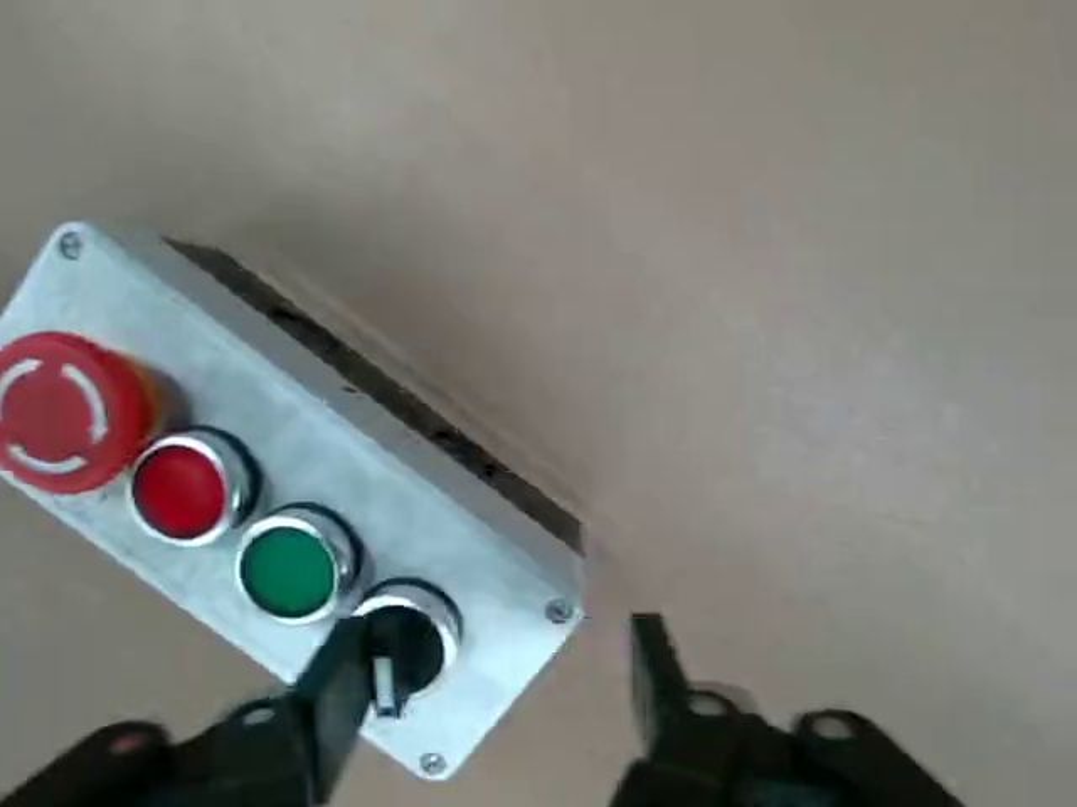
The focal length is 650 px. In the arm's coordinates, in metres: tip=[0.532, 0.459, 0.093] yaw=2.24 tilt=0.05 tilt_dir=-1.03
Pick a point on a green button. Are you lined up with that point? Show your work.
Green button: at (286, 567)
Going straight down, the gripper lands at: (509, 612)
Gap right in the picture ≈ -0.053 m
Gap up in the picture ≈ 0.015 m
Picture right, in the arm's axes = (cos(yaw), sin(yaw)) = (cos(2.24), sin(2.24)) = (-0.620, 0.784)
Picture up, in the arm's axes = (-sin(yaw), cos(yaw)) = (-0.784, -0.620)
Move = gap right × picture right + gap up × picture up = -0.053 × (-0.620, 0.784) + 0.015 × (-0.784, -0.620) = (0.021, -0.051) m
New position = tip + move = (0.532, 0.459) + (0.021, -0.051) = (0.553, 0.408) m
Distance to move = √(0.021² + (-0.051)²) = 0.055 m
Lined up (within 0.02 m)? 0.055 ≥ 0.02, so no
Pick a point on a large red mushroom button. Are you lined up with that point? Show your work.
Large red mushroom button: at (76, 402)
Going straight down, the gripper lands at: (509, 612)
Gap right in the picture ≈ -0.096 m
Gap up in the picture ≈ 0.056 m
Picture right, in the arm's axes = (cos(yaw), sin(yaw)) = (cos(2.24), sin(2.24)) = (-0.620, 0.784)
Picture up, in the arm's axes = (-sin(yaw), cos(yaw)) = (-0.784, -0.620)
Move = gap right × picture right + gap up × picture up = -0.096 × (-0.620, 0.784) + 0.056 × (-0.784, -0.620) = (0.016, -0.110) m
New position = tip + move = (0.532, 0.459) + (0.016, -0.110) = (0.548, 0.349) m
Distance to move = √(0.016² + (-0.110)²) = 0.111 m
Lined up (within 0.02 m)? 0.111 ≥ 0.02, so no
